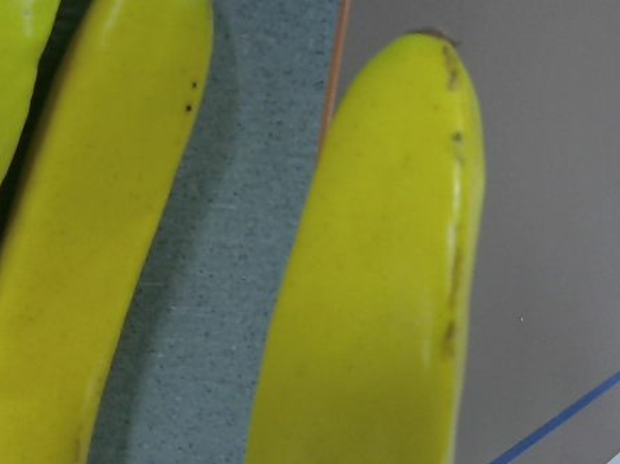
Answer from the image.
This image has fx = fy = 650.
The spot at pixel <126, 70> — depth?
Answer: Around 15.0 centimeters.
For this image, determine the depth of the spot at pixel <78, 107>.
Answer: Looks like 14.9 centimeters.
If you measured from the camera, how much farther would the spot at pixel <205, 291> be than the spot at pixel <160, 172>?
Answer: Looks like 4.3 centimeters.
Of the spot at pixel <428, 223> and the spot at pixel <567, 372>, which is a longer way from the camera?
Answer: The spot at pixel <567, 372> is further.
